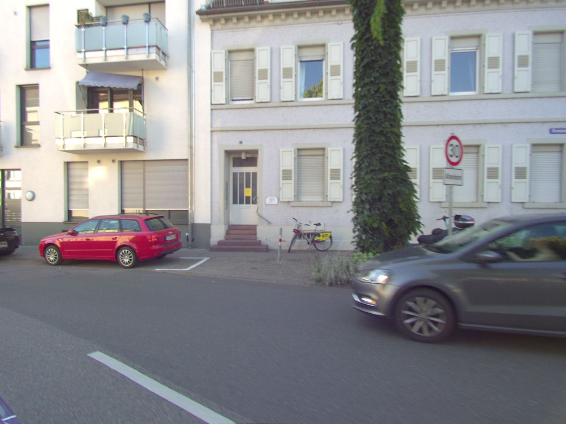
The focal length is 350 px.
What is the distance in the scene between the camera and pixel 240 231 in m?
13.3

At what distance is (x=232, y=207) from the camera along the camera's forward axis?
44.7ft

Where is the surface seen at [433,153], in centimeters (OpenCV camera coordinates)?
(503, -193, 1224)

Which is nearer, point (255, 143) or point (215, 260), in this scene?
point (215, 260)

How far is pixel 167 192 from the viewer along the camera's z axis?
43.5 feet

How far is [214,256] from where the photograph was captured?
1213cm

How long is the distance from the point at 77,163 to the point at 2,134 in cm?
361

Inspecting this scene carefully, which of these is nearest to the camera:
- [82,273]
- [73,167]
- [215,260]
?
[82,273]

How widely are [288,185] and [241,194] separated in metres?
2.05

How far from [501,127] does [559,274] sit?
10189 millimetres

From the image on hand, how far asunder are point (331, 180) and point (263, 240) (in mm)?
3197

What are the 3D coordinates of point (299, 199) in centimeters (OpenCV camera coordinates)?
(59, -45, 1282)

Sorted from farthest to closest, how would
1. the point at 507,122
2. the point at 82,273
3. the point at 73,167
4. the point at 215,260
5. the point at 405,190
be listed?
the point at 73,167 → the point at 507,122 → the point at 215,260 → the point at 82,273 → the point at 405,190

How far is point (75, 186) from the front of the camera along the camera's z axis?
1369 cm

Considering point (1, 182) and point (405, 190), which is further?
point (1, 182)

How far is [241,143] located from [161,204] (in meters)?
3.84

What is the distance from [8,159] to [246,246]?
10.5 metres

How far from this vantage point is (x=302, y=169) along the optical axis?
42.1ft

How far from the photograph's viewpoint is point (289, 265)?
401 inches

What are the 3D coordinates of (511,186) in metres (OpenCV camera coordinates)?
(7.46, -0.82, 12.07)

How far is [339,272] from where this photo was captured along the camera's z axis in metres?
7.17

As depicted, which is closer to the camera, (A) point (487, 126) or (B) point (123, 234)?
(B) point (123, 234)

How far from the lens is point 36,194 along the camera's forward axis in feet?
44.8
